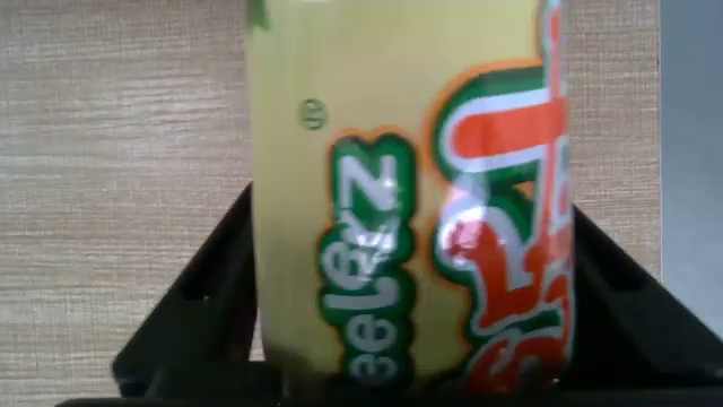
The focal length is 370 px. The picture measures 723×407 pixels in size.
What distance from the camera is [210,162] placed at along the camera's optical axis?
192 mm

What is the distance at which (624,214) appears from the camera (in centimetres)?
19.6

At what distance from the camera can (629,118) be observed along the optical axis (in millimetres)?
193

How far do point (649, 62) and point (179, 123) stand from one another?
25.1 centimetres

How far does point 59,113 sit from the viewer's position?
193 mm

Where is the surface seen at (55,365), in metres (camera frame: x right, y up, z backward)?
(-0.167, -0.090, -0.200)

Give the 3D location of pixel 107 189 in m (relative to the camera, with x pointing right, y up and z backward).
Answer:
(-0.134, 0.006, -0.194)

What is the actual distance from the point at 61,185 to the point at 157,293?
7.7 cm

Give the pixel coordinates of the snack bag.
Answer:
[408, 193]

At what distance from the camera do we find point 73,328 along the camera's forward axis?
0.651 feet

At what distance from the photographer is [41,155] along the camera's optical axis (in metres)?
0.194

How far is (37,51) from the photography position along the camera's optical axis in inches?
7.52

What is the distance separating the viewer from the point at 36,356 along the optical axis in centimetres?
20.0

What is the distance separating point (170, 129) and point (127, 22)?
0.059 m

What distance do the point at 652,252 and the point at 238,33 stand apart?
0.817 ft
